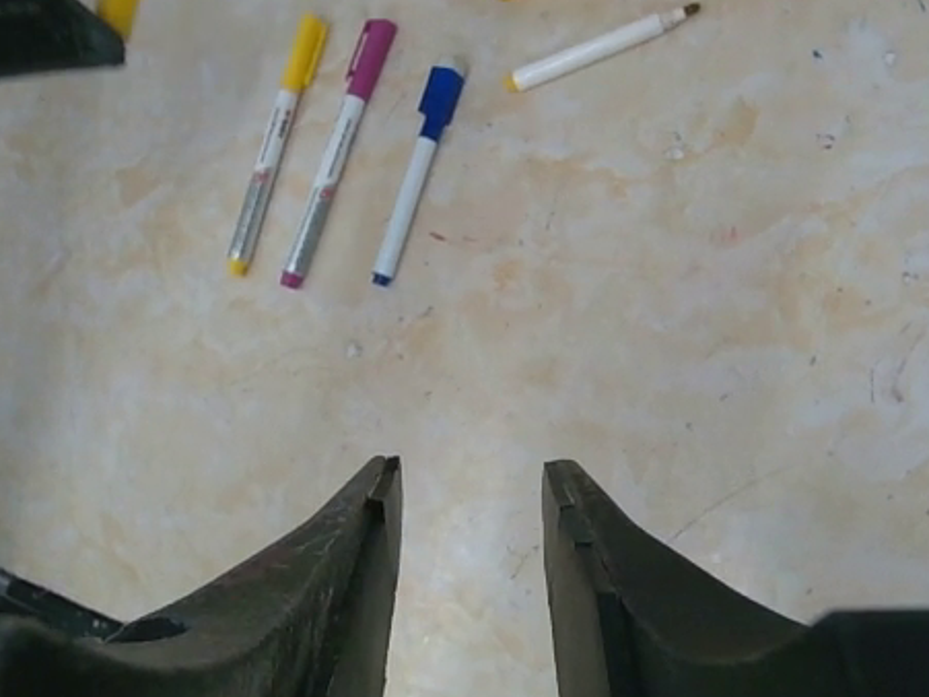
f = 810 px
fingertips to the magenta cap at <377, 34> (inches) ... 12.3
end effector tip to the blue-capped pen at <445, 81> distance (inches) ... 10.6
the white pen at <629, 36> lateral side ... right
the yellow cap at <303, 56> L-R distance from jaws (inches; count right as positive) ... -3.7
